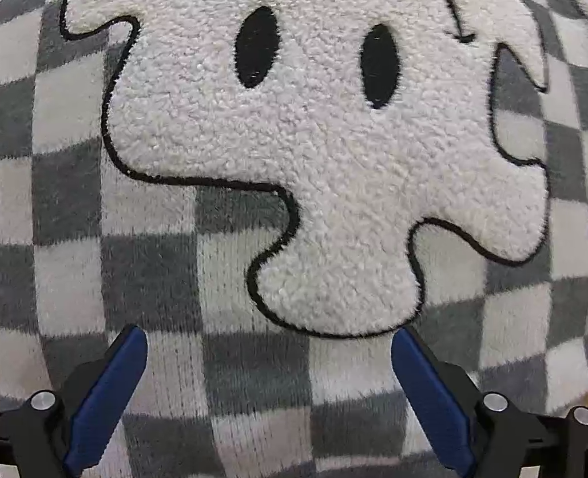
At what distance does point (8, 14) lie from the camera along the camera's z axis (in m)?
0.126

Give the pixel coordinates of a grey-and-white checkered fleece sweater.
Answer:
(52, 222)

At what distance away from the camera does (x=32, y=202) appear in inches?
5.42

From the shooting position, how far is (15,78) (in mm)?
132

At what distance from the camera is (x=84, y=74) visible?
13.5 centimetres
